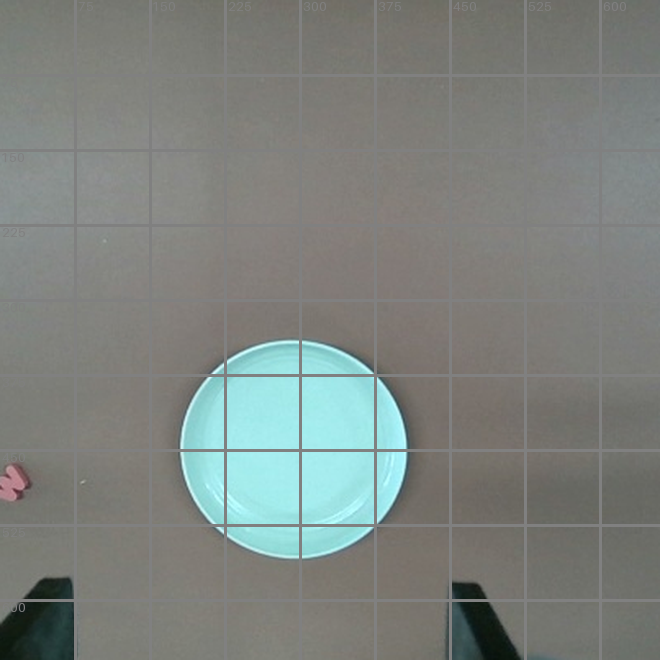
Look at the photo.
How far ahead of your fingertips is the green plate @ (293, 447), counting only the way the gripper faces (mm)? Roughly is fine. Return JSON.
{"answer_mm": 406}
